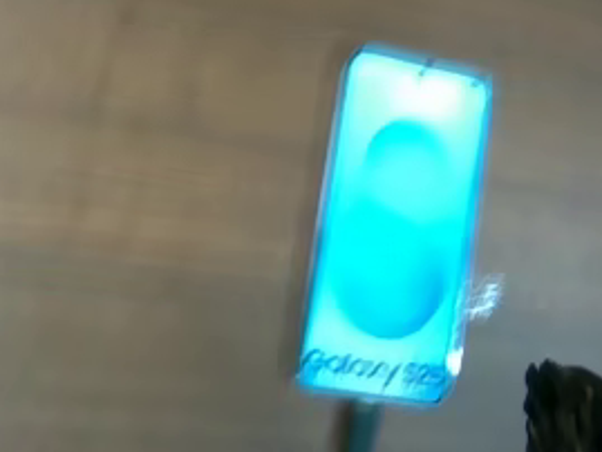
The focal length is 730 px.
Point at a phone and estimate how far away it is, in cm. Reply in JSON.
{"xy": [381, 339], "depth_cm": 30.8}
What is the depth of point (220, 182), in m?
0.30
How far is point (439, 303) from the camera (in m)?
0.32
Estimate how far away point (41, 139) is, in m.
0.29
